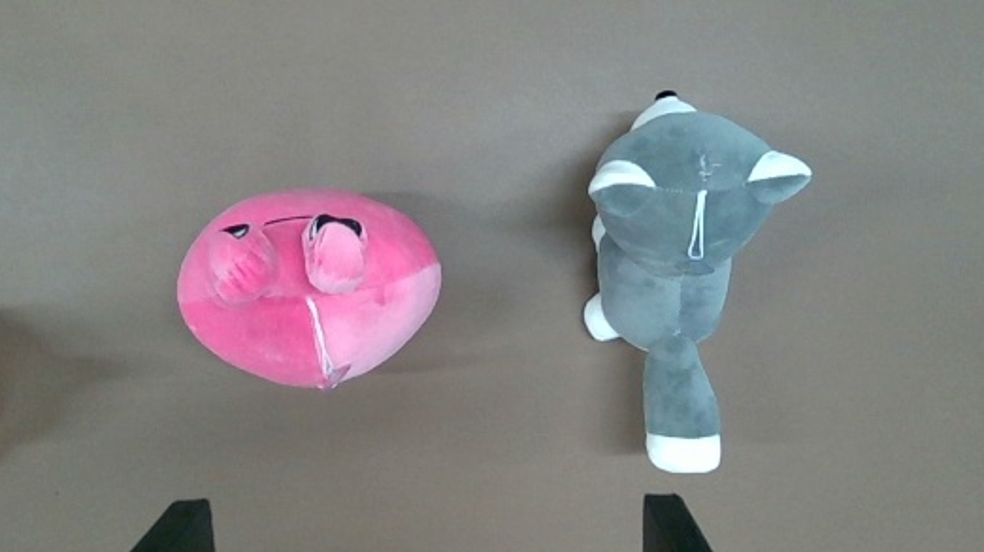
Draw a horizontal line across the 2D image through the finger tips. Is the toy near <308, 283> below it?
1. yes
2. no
2
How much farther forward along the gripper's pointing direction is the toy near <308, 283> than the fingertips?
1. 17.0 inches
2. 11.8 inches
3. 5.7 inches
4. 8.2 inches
2
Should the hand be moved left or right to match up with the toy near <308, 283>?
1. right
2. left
2
